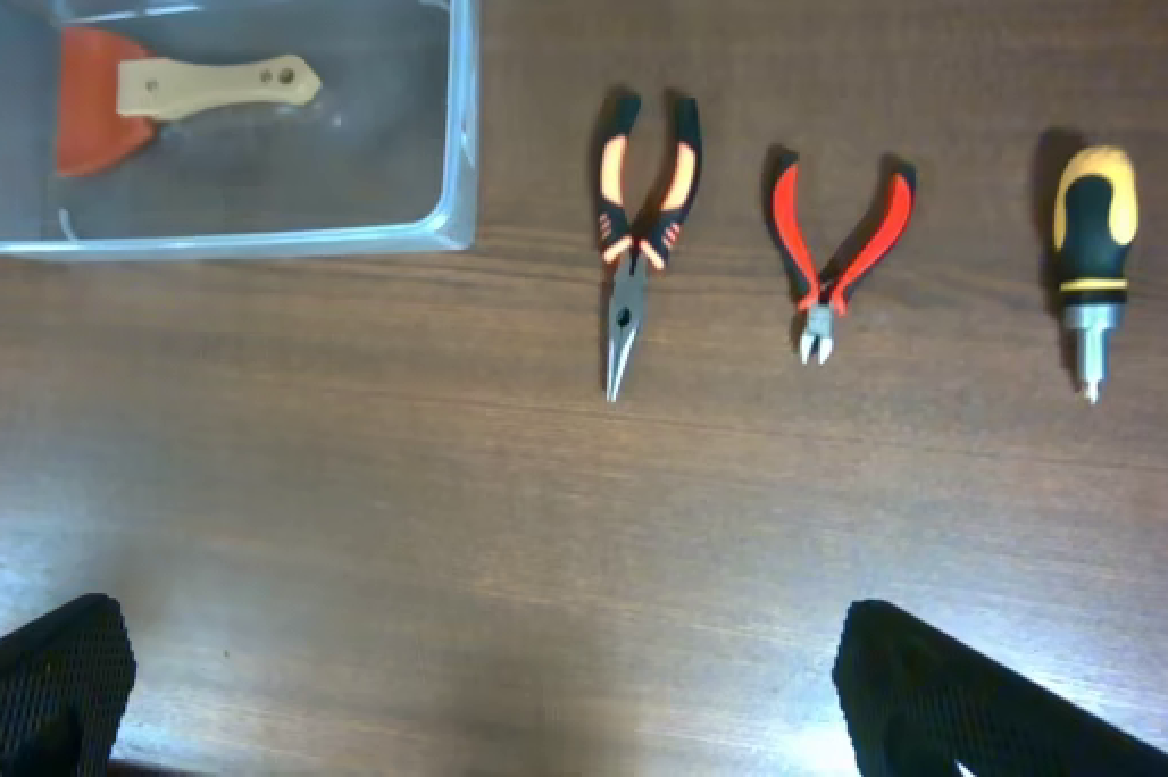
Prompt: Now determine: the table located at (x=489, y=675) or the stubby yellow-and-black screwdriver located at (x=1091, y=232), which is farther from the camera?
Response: The table

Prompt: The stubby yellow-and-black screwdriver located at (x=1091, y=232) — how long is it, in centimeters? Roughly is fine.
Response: 12cm

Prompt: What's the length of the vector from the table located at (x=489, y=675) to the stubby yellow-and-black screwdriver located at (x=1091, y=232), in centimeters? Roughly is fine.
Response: 38cm

